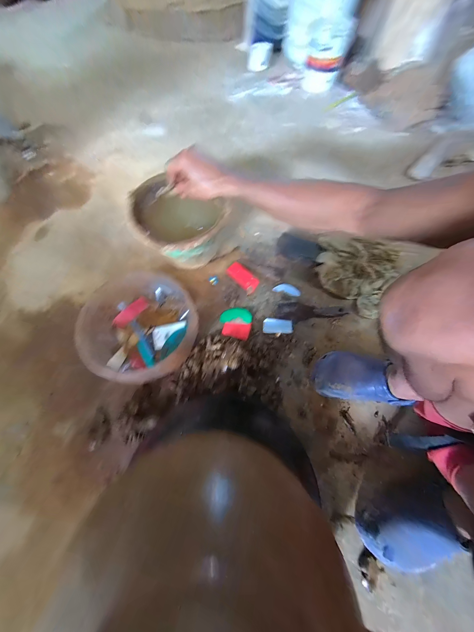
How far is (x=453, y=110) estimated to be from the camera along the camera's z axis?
87.3 centimetres

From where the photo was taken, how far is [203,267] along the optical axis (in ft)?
2.147

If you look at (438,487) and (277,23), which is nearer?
(438,487)

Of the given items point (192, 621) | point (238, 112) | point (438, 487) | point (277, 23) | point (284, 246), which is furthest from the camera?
point (277, 23)

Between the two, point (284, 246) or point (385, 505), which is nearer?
point (385, 505)

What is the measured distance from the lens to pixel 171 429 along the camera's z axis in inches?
15.32

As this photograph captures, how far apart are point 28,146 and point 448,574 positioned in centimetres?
178.9

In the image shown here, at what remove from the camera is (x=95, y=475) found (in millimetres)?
444

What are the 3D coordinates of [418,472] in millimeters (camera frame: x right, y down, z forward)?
(358, 307, 412)

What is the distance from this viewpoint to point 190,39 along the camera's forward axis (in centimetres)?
131.2

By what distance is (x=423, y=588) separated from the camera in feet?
1.298

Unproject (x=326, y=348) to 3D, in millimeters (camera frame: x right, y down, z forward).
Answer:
(237, 85, 552)

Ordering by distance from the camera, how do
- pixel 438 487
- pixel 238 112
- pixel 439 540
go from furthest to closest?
pixel 238 112 > pixel 438 487 > pixel 439 540

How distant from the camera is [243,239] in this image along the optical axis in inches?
26.67

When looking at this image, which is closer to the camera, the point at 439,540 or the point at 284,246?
the point at 439,540

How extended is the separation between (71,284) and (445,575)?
1.111 meters

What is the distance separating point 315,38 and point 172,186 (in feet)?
3.798

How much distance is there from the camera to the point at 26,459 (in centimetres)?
42.6

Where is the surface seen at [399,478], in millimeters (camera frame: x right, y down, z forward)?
(327, 325, 421)

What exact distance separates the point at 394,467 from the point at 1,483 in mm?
770

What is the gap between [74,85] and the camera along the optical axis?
94.3cm

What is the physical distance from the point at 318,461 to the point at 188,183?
0.645m

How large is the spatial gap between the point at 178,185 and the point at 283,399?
0.516 meters
